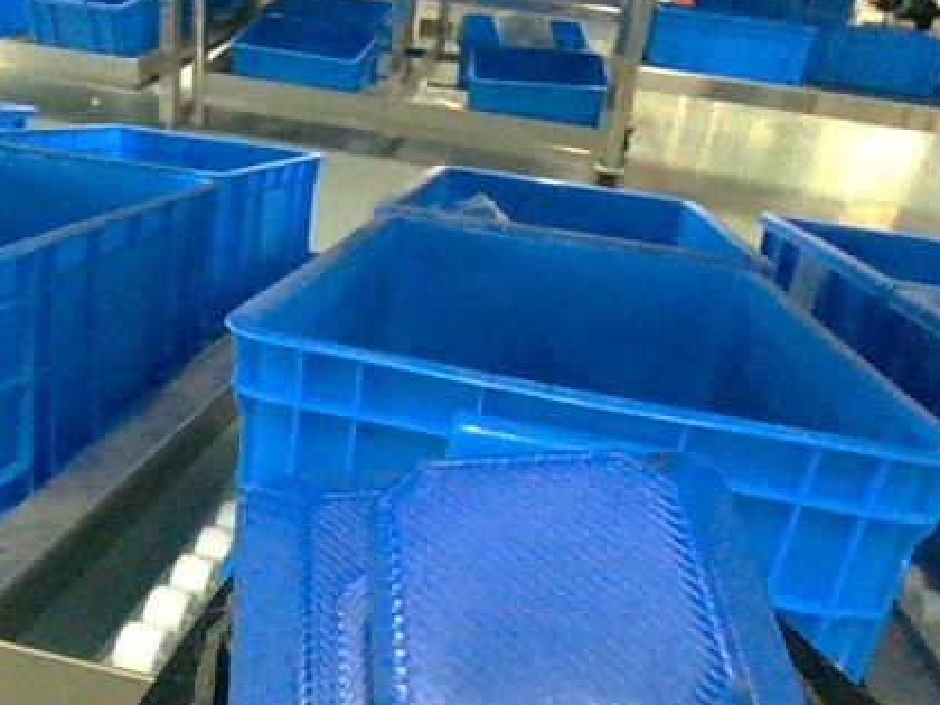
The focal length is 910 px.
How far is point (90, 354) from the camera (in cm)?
60.8
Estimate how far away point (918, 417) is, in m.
0.405
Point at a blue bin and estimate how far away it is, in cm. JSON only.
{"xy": [744, 363], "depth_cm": 69.5}
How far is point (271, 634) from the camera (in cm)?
6.9
